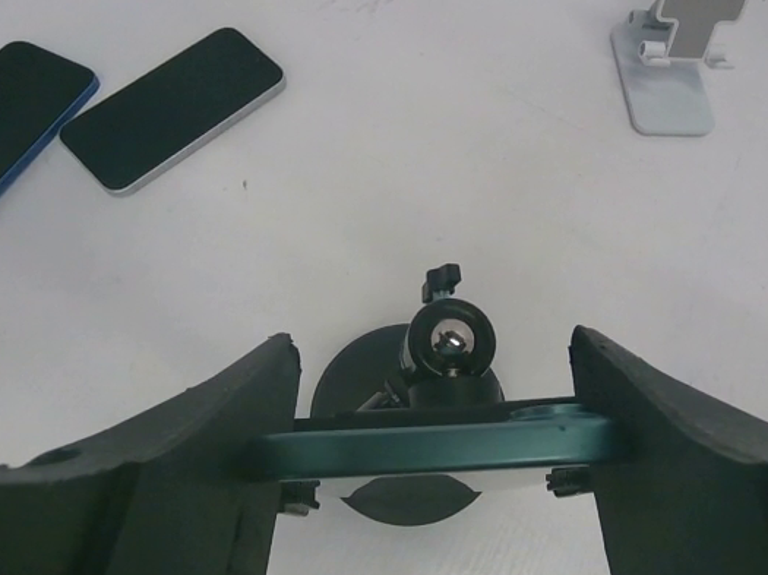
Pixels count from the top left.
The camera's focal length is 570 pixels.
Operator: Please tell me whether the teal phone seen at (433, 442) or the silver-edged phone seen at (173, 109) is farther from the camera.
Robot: The silver-edged phone.
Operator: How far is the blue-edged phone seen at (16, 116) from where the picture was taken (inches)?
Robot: 14.7in.
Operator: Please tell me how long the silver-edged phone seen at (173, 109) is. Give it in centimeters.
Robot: 14.5cm.
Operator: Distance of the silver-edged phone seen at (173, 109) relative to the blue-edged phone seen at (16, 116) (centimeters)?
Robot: 9.8cm.
